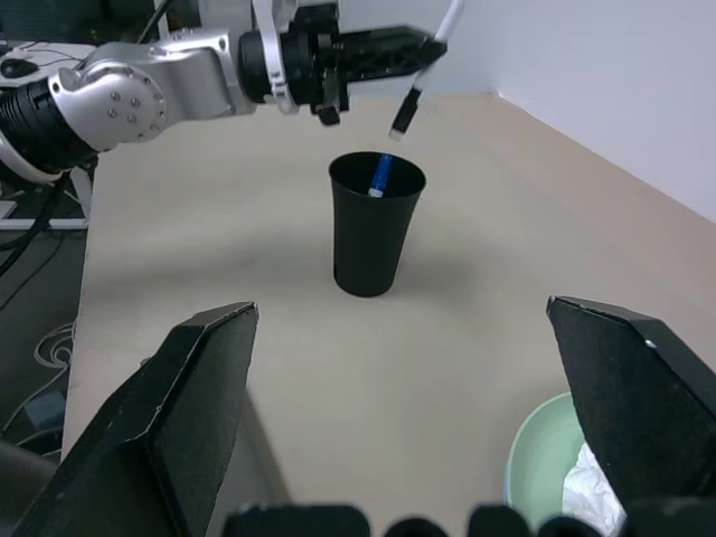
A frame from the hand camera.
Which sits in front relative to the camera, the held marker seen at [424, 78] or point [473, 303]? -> the held marker seen at [424, 78]
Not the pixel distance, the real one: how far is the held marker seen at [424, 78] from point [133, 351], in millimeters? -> 277 millimetres
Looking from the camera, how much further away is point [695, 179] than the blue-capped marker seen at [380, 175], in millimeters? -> 245 millimetres
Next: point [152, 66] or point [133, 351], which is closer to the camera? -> point [152, 66]
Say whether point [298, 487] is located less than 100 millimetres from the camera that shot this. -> no
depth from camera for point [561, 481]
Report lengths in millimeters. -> 270 millimetres
